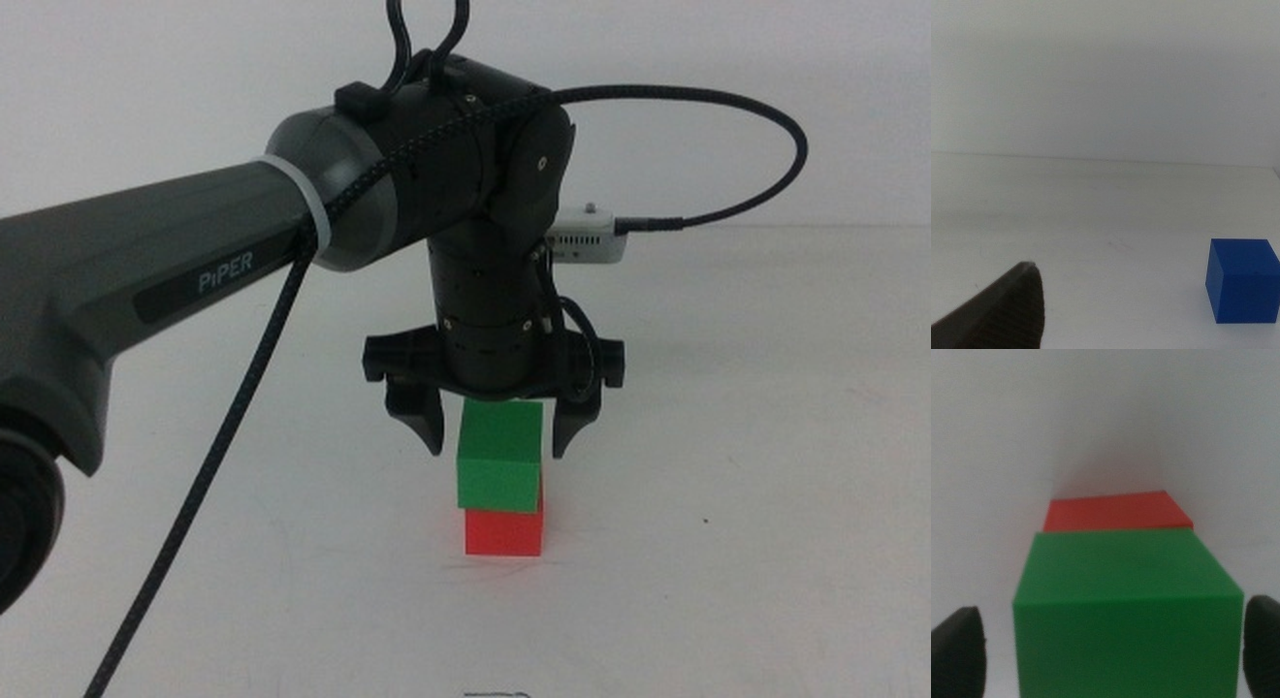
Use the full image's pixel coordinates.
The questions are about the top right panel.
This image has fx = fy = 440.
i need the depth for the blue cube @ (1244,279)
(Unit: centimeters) 32.5 cm.
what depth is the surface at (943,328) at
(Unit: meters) 0.085 m.
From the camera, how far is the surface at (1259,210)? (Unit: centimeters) 52.5 cm.
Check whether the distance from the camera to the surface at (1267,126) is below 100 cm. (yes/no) Yes.
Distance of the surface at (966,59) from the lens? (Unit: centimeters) 61.7 cm.
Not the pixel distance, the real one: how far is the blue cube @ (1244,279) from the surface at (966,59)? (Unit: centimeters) 47.6 cm.
